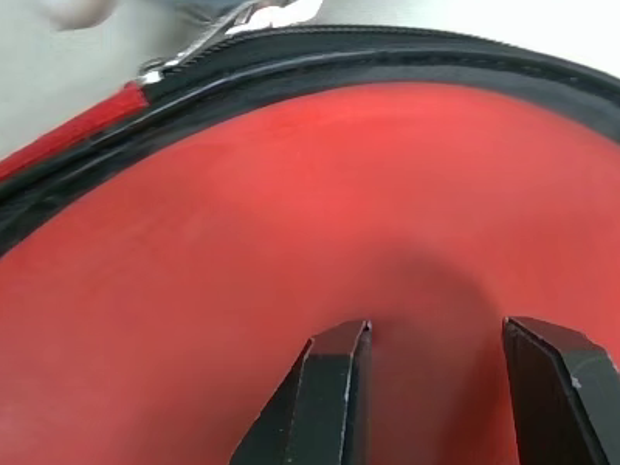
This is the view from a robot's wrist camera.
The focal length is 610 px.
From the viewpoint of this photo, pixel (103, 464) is 8.9 centimeters away.
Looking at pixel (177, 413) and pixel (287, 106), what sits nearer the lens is pixel (177, 413).
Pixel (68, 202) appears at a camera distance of 10.4 centimeters.
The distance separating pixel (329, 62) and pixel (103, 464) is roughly 7.7 centimeters.
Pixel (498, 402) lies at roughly 9.7 centimeters from the camera.
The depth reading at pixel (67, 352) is 9.6 centimeters.
